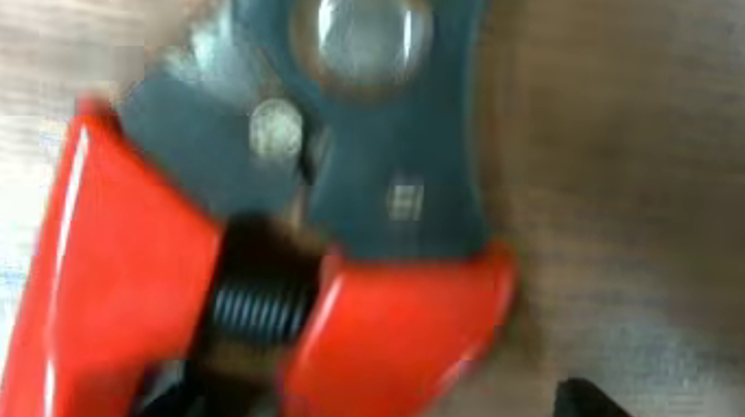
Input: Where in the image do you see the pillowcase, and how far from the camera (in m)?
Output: Not found.
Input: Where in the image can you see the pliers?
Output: 355,7
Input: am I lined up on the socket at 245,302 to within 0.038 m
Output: Not visible.
